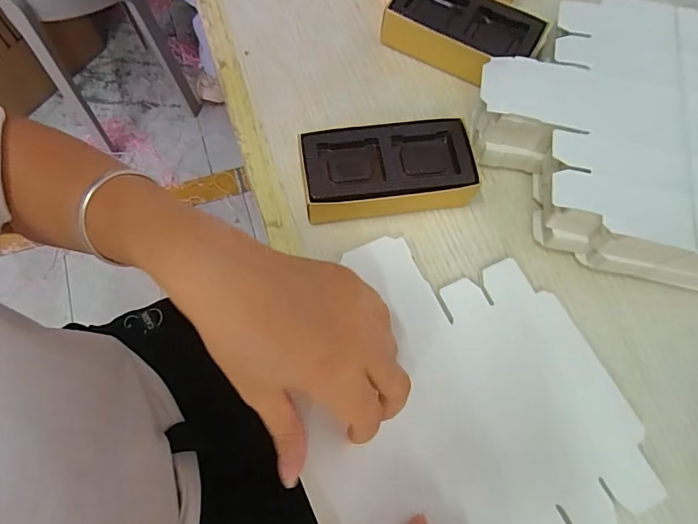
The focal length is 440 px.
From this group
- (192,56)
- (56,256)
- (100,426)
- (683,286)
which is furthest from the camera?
(192,56)

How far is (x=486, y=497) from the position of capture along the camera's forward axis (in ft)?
0.840

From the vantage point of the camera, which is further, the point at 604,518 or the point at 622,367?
the point at 622,367

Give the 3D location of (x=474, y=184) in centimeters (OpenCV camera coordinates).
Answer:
(8.1, -5.0, 29.3)

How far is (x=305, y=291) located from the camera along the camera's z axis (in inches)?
8.07

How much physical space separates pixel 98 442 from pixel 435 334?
0.719 feet

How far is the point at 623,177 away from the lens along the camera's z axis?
0.280m

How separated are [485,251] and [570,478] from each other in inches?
5.68

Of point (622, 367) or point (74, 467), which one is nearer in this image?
point (74, 467)

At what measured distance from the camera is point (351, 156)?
303 mm

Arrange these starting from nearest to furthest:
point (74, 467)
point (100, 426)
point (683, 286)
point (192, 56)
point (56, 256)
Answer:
point (74, 467)
point (100, 426)
point (683, 286)
point (56, 256)
point (192, 56)

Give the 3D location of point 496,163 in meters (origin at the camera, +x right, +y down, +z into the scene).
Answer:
(0.104, -0.071, 0.324)

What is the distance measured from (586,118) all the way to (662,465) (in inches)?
8.38

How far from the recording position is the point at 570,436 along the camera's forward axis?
271 mm

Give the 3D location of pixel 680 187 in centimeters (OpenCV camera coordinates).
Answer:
(20.0, -4.5, 28.2)

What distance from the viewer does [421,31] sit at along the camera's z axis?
1.118 ft

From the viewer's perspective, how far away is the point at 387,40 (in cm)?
36.6

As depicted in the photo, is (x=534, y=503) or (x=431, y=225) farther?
(x=431, y=225)

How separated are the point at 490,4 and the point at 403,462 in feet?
1.099

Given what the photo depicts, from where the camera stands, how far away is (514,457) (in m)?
0.266

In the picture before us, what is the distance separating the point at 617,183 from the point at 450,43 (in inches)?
6.17

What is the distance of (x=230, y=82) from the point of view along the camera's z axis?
35.0cm
